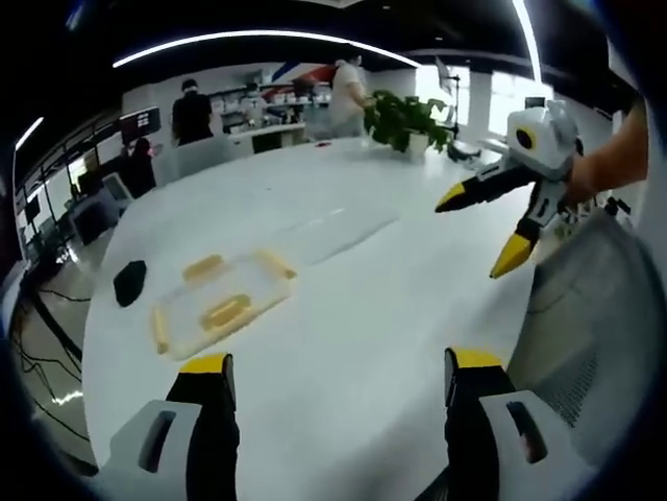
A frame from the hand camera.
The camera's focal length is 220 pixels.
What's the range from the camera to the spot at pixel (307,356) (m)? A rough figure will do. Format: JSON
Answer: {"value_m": 0.19}
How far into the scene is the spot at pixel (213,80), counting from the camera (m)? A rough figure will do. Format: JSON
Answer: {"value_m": 2.94}
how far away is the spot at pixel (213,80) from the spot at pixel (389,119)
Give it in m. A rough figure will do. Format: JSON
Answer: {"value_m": 4.66}
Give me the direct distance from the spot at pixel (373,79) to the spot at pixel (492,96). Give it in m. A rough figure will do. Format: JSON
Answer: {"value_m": 3.27}
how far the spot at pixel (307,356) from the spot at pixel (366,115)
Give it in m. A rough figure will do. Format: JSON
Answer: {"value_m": 0.84}
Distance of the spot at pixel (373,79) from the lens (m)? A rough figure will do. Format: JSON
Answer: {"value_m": 4.78}
